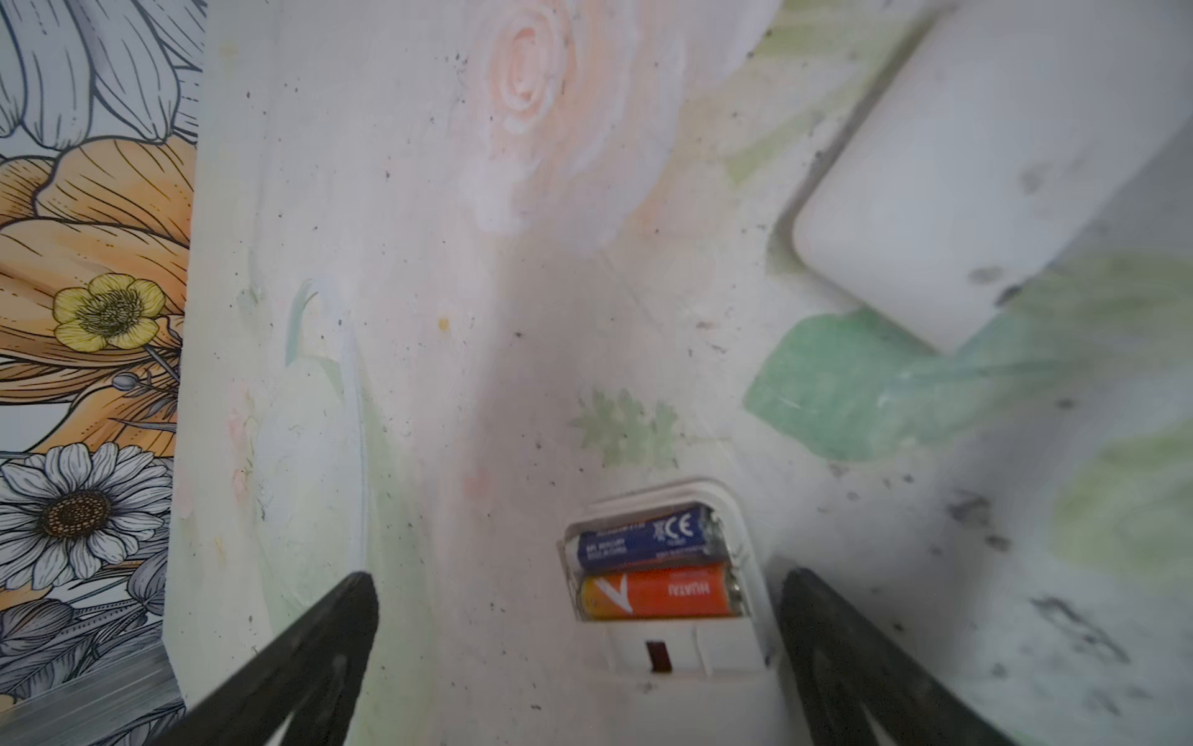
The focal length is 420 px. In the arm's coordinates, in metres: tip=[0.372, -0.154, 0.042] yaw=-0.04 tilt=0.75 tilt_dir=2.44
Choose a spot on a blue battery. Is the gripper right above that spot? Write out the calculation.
Blue battery: pixel (645, 541)
Going straight down, the gripper lands at: (633, 554)
Gap right in the image ≈ 0.004 m
Gap up in the image ≈ 0.004 m
Image right, in the arm's axes = (cos(yaw), sin(yaw)) = (cos(-0.04), sin(-0.04)) = (0.999, -0.040)
Image up, in the arm's axes = (-sin(yaw), cos(yaw)) = (0.040, 0.999)
Move = gap right × image right + gap up × image up = 0.004 × (0.999, -0.040) + 0.004 × (0.040, 0.999) = (0.004, 0.004) m
Goal = tip + move = (0.372, -0.154) + (0.004, 0.004) = (0.376, -0.150) m
Length of the move = √(0.004² + 0.004²) = 0.006 m
Lined up (within 0.02 m)? 0.006 < 0.02, so yes
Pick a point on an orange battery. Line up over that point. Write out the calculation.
Orange battery: pixel (659, 591)
Going straight down, the gripper lands at: (633, 554)
Gap right in the image ≈ 0.008 m
Gap up in the image ≈ -0.008 m
Image right, in the arm's axes = (cos(yaw), sin(yaw)) = (cos(-0.04), sin(-0.04)) = (0.999, -0.040)
Image up, in the arm's axes = (-sin(yaw), cos(yaw)) = (0.040, 0.999)
Move = gap right × image right + gap up × image up = 0.008 × (0.999, -0.040) + (-0.008) × (0.040, 0.999) = (0.008, -0.008) m
Goal = tip + move = (0.372, -0.154) + (0.008, -0.008) = (0.380, -0.162) m
Length of the move = √(0.008² + (-0.008)²) = 0.011 m
Lined up already (within 0.02 m)? 0.011 < 0.02, so yes
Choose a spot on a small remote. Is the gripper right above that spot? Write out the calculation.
Small remote: pixel (722, 651)
Going straight down, the gripper lands at: (633, 554)
Gap right in the image ≈ 0.024 m
Gap up in the image ≈ -0.019 m
Image right, in the arm's axes = (cos(yaw), sin(yaw)) = (cos(-0.04), sin(-0.04)) = (0.999, -0.040)
Image up, in the arm's axes = (-sin(yaw), cos(yaw)) = (0.040, 0.999)
Move = gap right × image right + gap up × image up = 0.024 × (0.999, -0.040) + (-0.019) × (0.040, 0.999) = (0.023, -0.020) m
Goal = tip + move = (0.372, -0.154) + (0.023, -0.020) = (0.395, -0.174) m
Length of the move = √(0.023² + (-0.020)²) = 0.030 m
Lined up (within 0.02 m)? 0.030 ≥ 0.02, so no
